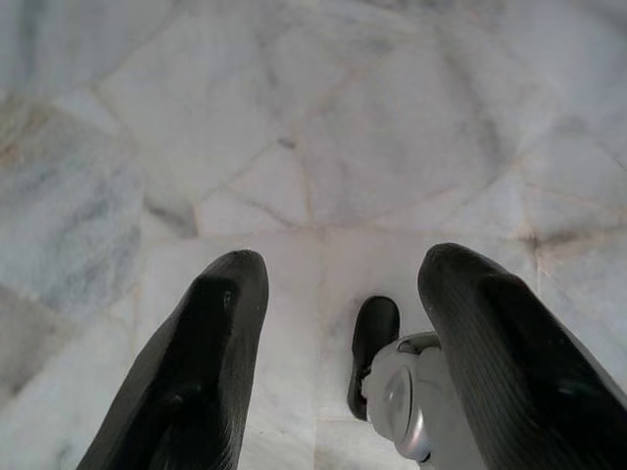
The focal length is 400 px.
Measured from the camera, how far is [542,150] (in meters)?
0.699

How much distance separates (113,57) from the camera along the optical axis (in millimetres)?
803

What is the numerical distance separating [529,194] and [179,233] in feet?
1.996

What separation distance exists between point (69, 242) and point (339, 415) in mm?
550

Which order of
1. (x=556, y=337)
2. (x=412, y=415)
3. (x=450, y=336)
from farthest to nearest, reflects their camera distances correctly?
(x=412, y=415), (x=450, y=336), (x=556, y=337)

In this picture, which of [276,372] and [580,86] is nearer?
[276,372]

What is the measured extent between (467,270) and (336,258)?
1.953 feet

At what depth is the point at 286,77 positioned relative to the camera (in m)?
0.727

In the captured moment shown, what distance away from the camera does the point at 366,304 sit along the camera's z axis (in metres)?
0.650

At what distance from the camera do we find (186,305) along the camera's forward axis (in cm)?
6.8

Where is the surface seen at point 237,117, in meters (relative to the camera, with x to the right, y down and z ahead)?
(-0.142, -0.212, 0.720)

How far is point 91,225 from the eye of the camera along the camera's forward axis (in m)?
0.700

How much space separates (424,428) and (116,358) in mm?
583

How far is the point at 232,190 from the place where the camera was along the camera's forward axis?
2.297 ft

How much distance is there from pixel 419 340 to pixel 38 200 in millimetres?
711

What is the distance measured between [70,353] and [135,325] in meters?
0.120

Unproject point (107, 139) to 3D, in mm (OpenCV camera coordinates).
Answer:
(-386, -175, 733)

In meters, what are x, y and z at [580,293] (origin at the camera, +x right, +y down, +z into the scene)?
(0.439, 0.098, 0.660)

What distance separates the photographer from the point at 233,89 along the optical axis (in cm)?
72.9

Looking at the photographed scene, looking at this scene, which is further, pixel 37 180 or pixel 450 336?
pixel 37 180

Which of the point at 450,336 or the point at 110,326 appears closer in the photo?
the point at 450,336

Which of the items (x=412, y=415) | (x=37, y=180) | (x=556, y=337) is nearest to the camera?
(x=556, y=337)

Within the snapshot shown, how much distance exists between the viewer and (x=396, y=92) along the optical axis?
717 mm
